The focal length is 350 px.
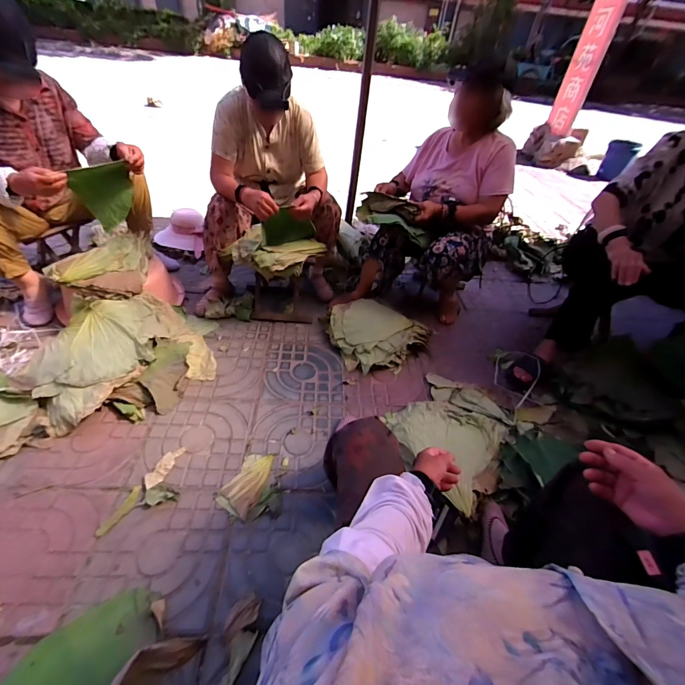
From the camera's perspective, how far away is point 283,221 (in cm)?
128.6

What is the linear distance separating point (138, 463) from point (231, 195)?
3.147ft

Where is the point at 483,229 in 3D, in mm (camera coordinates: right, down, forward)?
(577, -463, 1418)

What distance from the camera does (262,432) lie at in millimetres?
1093

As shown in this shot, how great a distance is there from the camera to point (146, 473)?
3.132ft

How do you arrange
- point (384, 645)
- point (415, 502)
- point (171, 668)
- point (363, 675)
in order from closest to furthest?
point (363, 675)
point (384, 645)
point (415, 502)
point (171, 668)

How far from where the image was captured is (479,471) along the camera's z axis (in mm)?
1001

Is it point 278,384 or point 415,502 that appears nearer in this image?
point 415,502

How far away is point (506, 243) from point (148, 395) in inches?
76.31

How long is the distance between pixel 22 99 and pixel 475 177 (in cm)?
163.2

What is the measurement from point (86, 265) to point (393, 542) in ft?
4.78

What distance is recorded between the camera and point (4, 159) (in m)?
1.22

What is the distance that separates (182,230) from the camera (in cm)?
176.4

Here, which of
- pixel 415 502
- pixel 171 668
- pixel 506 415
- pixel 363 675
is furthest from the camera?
pixel 506 415

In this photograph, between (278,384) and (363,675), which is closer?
(363,675)

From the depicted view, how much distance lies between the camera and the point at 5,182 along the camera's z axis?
1.12 m

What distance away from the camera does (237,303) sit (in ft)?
4.90

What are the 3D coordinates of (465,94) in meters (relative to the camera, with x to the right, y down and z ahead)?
(0.463, -0.930, 1.297)

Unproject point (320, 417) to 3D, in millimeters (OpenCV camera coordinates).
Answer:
(-72, 253, 1160)

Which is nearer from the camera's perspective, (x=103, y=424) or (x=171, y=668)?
(x=171, y=668)

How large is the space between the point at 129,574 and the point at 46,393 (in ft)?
2.02

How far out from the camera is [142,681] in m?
0.63

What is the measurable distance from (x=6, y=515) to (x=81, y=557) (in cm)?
23.3
